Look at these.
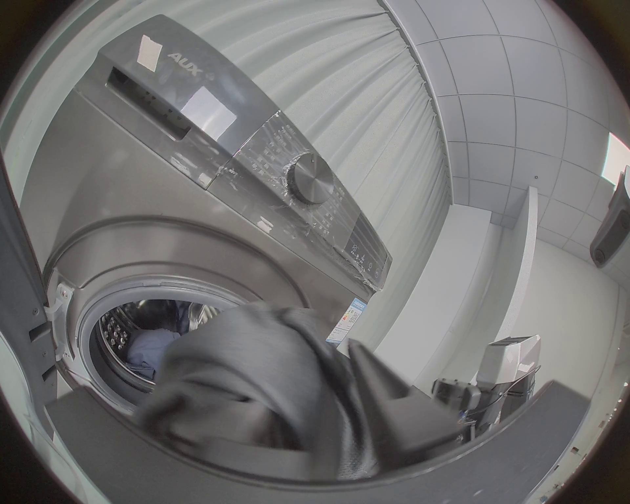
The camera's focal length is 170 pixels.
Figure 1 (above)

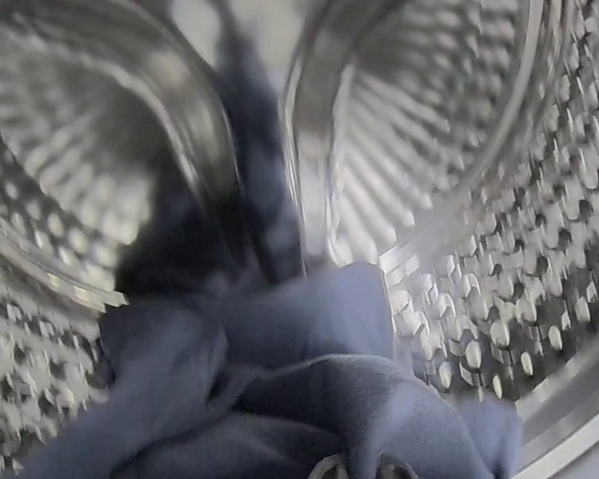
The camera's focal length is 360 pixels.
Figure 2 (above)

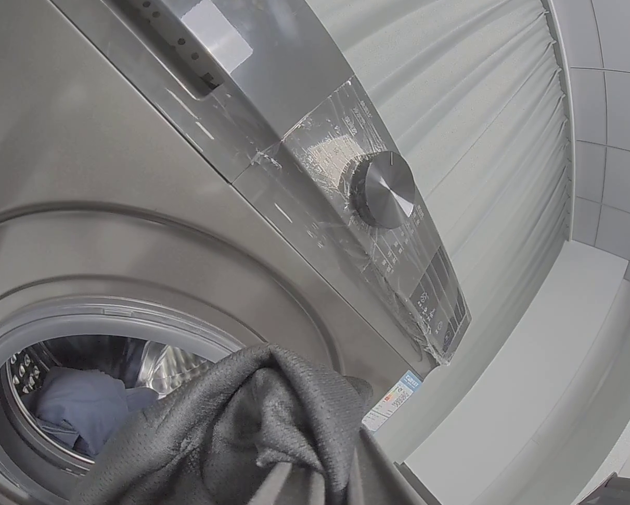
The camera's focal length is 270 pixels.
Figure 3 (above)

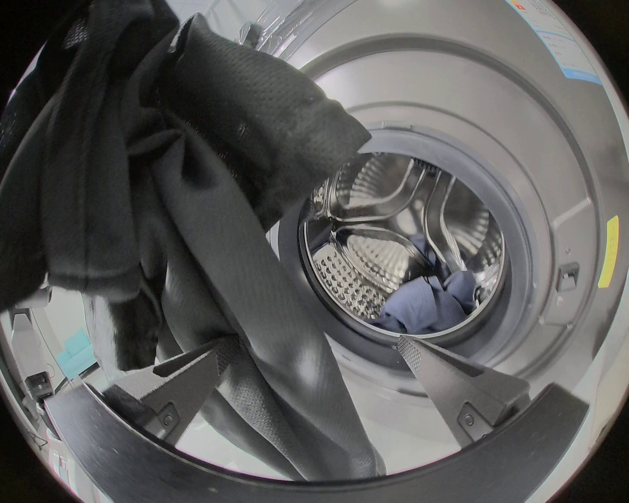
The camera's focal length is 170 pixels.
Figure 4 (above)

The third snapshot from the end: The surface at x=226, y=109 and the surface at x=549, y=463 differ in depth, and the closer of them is the surface at x=549, y=463.
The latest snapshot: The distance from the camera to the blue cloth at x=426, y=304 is 265 millimeters.
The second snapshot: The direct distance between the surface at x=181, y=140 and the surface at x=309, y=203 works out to 94 millimeters.
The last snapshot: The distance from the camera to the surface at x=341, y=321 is 316 millimeters.
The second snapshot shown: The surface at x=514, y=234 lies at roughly 242 millimeters from the camera.
